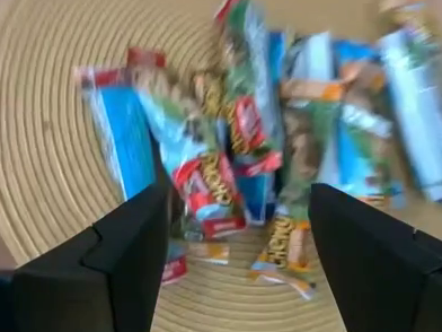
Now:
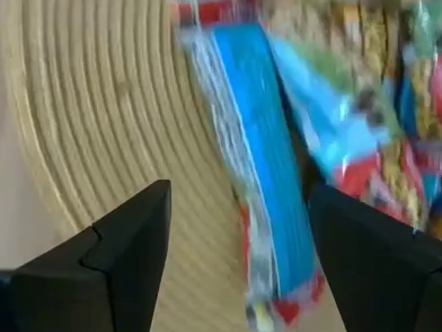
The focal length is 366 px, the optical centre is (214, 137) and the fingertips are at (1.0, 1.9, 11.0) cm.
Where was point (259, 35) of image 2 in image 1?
[132, 91]
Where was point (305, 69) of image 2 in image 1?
[157, 110]
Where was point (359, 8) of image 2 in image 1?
[204, 76]
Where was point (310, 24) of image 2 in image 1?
[159, 81]
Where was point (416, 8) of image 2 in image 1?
[228, 72]
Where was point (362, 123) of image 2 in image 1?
[190, 141]
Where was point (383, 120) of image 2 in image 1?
[203, 139]
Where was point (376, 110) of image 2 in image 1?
[198, 133]
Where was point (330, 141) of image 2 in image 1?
[172, 154]
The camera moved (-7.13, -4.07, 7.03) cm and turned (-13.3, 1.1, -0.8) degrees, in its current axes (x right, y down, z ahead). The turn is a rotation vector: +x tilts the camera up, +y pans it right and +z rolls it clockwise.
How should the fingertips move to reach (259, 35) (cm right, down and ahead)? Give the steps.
Same point in image 1: (132, 91)
Lens distortion: small
Without the rotation = (132, 91) rotated by (13.3, -1.1, 0.8) degrees = (121, -1)
Shift in x = 121 − 259 = -138 px
Pixels from centre = 121 − 214 = -93 px
Depth = (focal length × move right − pixels from centre × move ahead) / shift = (366 × (-7.13) − (-93) × 7.03) / (-138) = (-2609.58 − (-653.79)) / (-138) = -1955.79 / (-138) = 14.2 cm
Right of the camera = (x − centre x) × depth / focal length = (259 − 214) × 14.2 / 366 = 1.7 cm
Down from the camera = (y − centre y) × depth / focal length = (35 − 137) × 14.2 / 366 = -4.0 cm
From the fingertips = (right, down, depth) − fingertips = (1.7, -4.0, 14.2) − (1.0, 1.9, 11.0) = (0.7, -5.9, 3.2) cm
Would the fingertips close on that exact spot? no
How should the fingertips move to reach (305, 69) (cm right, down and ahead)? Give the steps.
Same point in image 1: (157, 110)
Lens distortion: small
Without the rotation = (157, 110) rotated by (13.3, -1.1, 0.8) degrees = (148, 20)
Shift in x = 148 − 305 = -157 px
Pixels from centre = 148 − 214 = -66 px
Depth = (focal length × move right − pixels from centre × move ahead) / shift = (366 × (-7.13) − (-66) × 7.03) / (-157) = (-2609.58 − (-463.98)) / (-157) = -2145.6 / (-157) = 13.7 cm
Right of the camera = (x − centre x) × depth / focal length = (305 − 214) × 13.7 / 366 = 3.4 cm
Down from the camera = (y − centre y) × depth / focal length = (69 − 137) × 13.7 / 366 = -2.5 cm
From the fingertips = (right, down, depth) − fingertips = (3.4, -2.5, 13.7) − (1.0, 1.9, 11.0) = (2.4, -4.4, 2.7) cm
Would the fingertips close on that exact spot? no
